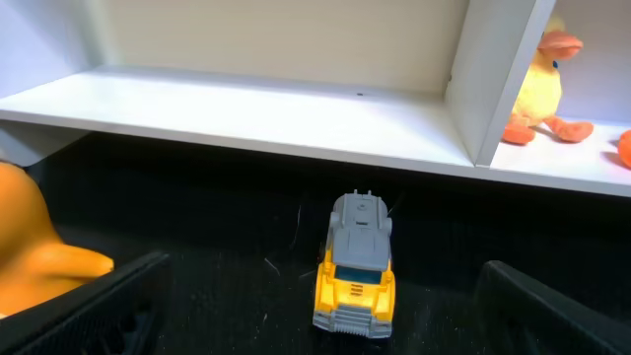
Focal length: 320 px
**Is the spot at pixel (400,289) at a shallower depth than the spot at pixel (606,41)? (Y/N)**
Y

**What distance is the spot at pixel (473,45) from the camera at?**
0.335 meters

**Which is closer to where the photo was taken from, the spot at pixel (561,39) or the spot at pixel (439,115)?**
the spot at pixel (561,39)

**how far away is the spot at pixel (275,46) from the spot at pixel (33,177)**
0.359 meters

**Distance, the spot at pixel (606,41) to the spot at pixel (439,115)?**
0.185 meters

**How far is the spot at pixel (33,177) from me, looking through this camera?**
0.403 meters

